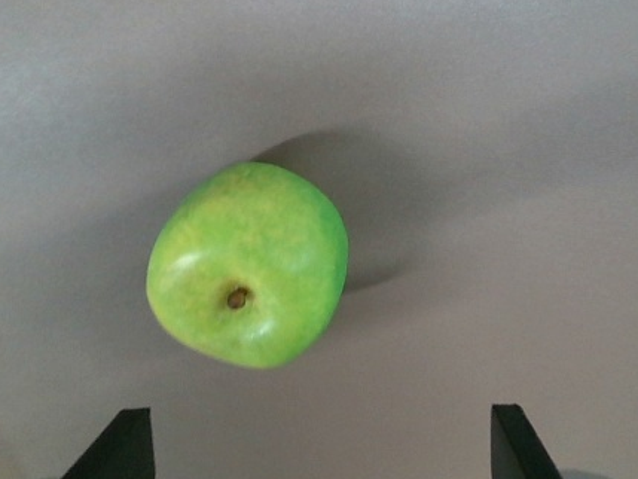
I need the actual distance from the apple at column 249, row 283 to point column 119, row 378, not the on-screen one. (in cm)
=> roughly 14.4 centimetres
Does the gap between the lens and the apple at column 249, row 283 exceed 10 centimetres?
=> yes
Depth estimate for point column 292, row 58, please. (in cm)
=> roughly 24.4 centimetres
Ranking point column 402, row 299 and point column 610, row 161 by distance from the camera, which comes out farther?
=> point column 402, row 299
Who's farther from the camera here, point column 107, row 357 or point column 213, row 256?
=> point column 107, row 357
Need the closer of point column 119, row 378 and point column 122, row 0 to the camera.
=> point column 122, row 0
